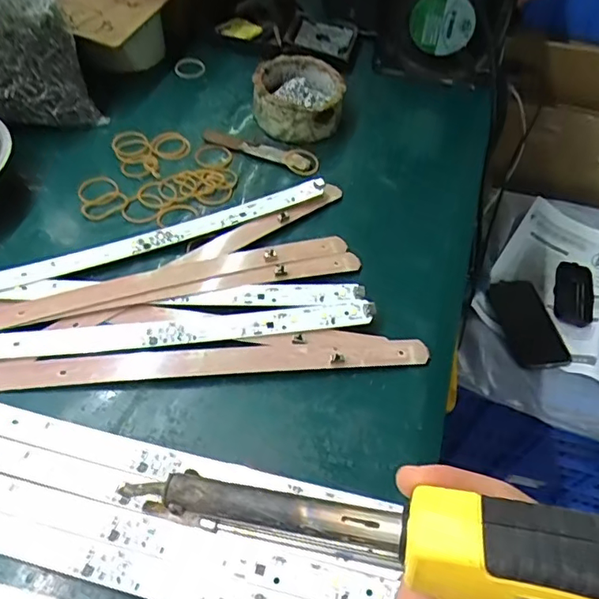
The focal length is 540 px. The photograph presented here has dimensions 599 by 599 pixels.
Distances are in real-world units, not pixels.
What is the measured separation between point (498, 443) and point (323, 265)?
0.698m

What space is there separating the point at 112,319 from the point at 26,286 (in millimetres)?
68

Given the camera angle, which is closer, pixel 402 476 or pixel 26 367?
pixel 402 476

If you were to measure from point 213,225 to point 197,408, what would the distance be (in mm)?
150

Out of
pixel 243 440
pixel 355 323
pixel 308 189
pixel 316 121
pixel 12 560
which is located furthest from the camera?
pixel 316 121

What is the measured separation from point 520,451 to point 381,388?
2.364ft

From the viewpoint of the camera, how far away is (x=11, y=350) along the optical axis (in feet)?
1.111

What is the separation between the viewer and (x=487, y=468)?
99.6cm

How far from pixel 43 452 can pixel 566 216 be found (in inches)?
39.42

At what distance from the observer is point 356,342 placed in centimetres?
35.0

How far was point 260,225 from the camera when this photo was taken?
0.416 m

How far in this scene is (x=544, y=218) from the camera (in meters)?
0.975

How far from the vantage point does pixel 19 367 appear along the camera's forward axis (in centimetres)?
33.0

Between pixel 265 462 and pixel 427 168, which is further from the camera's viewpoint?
pixel 427 168

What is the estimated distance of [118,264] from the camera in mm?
391

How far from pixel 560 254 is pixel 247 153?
26.48 inches

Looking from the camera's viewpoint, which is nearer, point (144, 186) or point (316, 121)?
point (144, 186)

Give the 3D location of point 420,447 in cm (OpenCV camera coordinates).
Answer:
(7.1, 8.7, 31.7)

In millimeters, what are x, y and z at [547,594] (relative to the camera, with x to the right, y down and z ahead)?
(73, 86, 157)

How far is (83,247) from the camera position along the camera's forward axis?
1.316 feet

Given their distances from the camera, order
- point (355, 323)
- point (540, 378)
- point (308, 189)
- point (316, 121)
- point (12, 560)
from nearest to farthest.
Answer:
point (12, 560) < point (355, 323) < point (308, 189) < point (316, 121) < point (540, 378)

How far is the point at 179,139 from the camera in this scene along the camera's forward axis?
0.489 m

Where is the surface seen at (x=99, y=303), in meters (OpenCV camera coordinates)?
(-0.134, 0.003, 0.360)
